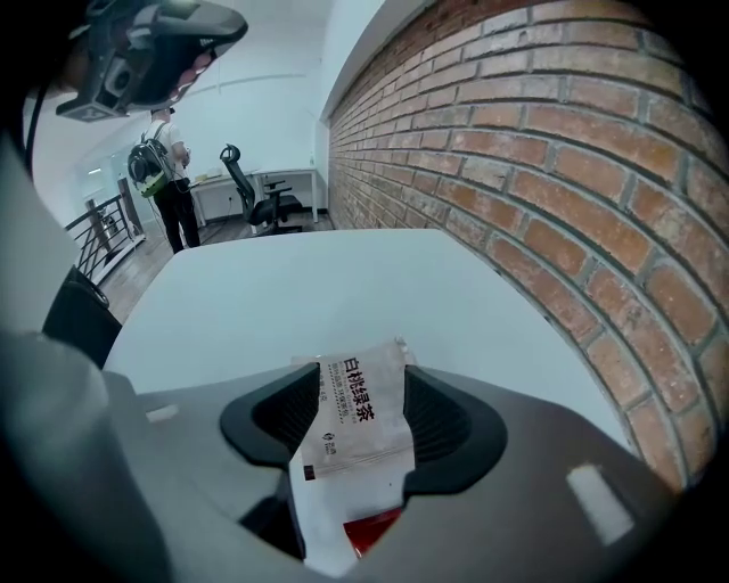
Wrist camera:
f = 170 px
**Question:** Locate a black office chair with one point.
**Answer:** x=261, y=210

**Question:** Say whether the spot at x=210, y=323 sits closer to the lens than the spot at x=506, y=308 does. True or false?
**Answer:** true

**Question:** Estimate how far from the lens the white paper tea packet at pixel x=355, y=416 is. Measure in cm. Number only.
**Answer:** 10.4

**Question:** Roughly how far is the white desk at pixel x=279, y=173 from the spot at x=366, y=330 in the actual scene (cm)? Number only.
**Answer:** 239.0

